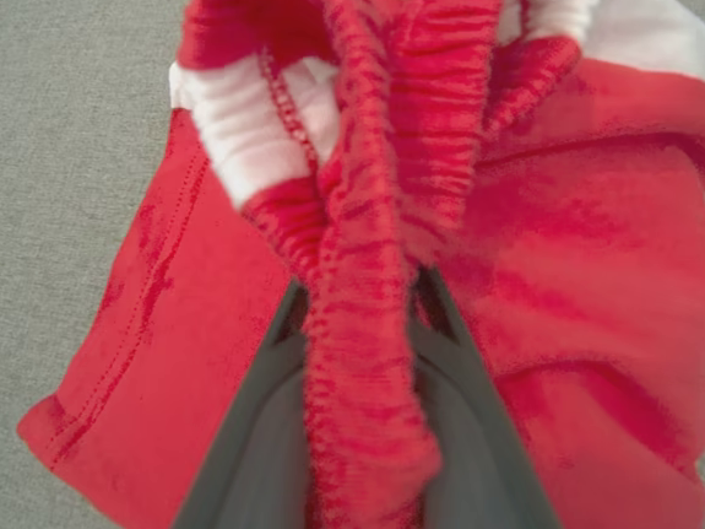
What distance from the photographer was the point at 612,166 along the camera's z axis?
0.124 metres

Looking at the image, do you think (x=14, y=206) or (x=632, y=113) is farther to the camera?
(x=14, y=206)

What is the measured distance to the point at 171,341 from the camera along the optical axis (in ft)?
0.627

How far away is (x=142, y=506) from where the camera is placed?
6.96 inches

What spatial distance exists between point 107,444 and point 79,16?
0.212 meters

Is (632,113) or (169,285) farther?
(169,285)

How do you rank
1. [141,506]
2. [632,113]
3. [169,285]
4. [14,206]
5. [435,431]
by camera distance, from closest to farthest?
[435,431]
[632,113]
[141,506]
[169,285]
[14,206]

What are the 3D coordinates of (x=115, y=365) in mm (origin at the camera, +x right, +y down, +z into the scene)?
(-76, 32, 196)

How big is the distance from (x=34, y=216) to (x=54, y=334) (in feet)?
0.179

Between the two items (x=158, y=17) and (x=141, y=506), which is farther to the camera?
(x=158, y=17)

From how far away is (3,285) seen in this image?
9.78 inches

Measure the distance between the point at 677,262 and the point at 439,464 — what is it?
0.280 ft

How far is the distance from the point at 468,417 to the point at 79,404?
0.534ft

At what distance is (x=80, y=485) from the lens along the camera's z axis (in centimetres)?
18.7

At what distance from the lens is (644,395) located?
120mm

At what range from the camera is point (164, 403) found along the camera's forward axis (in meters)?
0.184

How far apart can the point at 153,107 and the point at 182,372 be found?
12.3 cm

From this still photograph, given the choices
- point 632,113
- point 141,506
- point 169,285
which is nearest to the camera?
point 632,113

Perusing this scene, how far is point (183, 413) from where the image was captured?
0.592ft

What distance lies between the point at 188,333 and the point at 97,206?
8.8 centimetres

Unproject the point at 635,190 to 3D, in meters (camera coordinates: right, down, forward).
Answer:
(0.058, -0.015, 0.125)

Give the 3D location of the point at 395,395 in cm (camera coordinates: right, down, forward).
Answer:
(0.5, 1.5, 6.9)

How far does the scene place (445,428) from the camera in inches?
2.75
